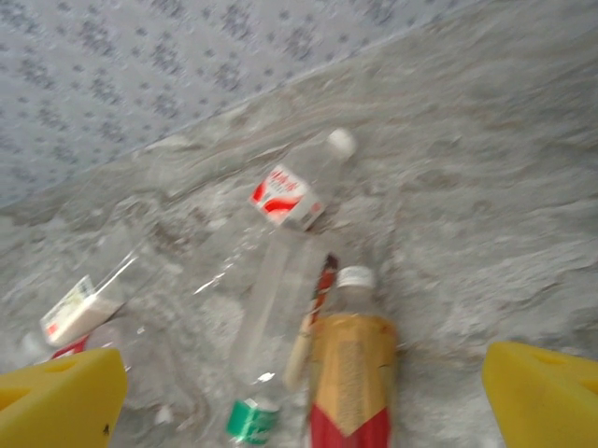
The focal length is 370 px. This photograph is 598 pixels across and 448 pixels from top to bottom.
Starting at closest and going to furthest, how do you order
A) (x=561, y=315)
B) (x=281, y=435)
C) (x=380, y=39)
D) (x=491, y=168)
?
(x=561, y=315), (x=281, y=435), (x=491, y=168), (x=380, y=39)

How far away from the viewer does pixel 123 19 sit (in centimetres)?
45.1

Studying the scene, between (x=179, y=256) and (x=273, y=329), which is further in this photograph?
(x=179, y=256)

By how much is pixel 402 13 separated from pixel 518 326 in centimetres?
40.2

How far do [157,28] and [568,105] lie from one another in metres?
0.47

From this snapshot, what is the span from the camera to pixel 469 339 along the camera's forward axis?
0.946 feet

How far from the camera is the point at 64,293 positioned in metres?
0.53

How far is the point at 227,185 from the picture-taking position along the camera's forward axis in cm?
48.5

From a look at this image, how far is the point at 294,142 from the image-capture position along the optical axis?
0.47 metres

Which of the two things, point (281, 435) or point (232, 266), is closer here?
point (281, 435)

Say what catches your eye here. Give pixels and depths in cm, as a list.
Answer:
- orange-red bottle (353, 364): 25.5 cm

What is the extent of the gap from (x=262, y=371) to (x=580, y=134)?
1.130 feet

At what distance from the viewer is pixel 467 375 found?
27.8 centimetres

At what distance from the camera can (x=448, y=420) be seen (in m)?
0.27

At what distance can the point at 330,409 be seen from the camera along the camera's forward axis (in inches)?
9.71

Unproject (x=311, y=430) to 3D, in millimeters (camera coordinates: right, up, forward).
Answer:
(8, -141, 247)

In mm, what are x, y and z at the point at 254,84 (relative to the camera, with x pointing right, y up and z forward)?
(-69, 211, 548)

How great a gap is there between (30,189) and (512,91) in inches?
32.91
